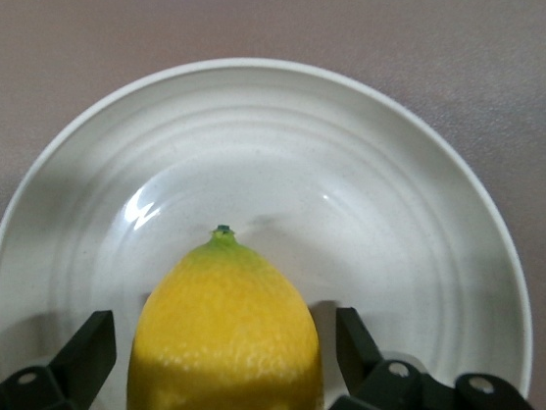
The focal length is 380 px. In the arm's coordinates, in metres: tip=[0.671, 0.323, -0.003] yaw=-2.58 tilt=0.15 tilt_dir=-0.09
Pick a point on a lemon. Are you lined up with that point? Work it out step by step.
Lemon: at (225, 340)
Going straight down, the gripper lands at: (226, 314)
Gap right in the picture: about 0.010 m
Gap up in the picture: about 0.015 m, ignoring height (the point only appears below the landing spot because of the viewpoint)
Picture right, in the arm's axes = (cos(yaw), sin(yaw)) = (cos(-2.58), sin(-2.58)) = (-0.846, -0.533)
Picture up, in the arm's axes = (-sin(yaw), cos(yaw)) = (0.533, -0.846)
Move = gap right * picture right + gap up * picture up = 0.010 * (-0.846, -0.533) + 0.015 * (0.533, -0.846) = (0.000, -0.018) m
Target = tip + move = (0.671, 0.323) + (0.000, -0.018) = (0.671, 0.305) m
Length of the move = sqrt(0.000^2 + (-0.018)^2) = 0.018 m
Lined up (within 0.02 m)? 0.018 < 0.02, so yes
